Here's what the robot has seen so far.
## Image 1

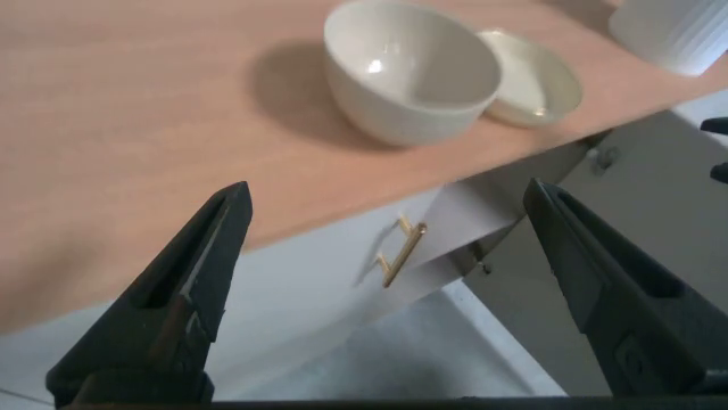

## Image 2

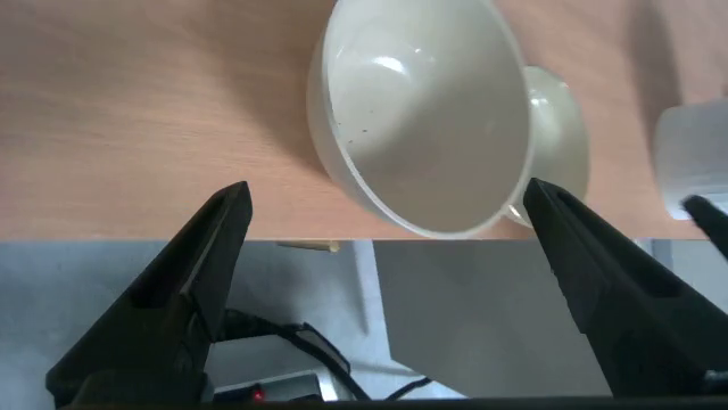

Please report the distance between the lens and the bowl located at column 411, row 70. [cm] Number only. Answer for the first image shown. 34.5
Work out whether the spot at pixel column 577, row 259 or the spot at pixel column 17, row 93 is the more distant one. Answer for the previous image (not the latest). spot at pixel column 17, row 93
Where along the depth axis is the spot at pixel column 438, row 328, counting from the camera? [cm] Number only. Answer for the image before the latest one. 102.7
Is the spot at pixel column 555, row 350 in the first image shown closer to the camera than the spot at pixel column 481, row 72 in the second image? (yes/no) no
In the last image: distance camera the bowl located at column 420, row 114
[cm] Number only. 24.3
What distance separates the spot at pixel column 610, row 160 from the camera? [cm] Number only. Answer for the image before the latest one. 59.4
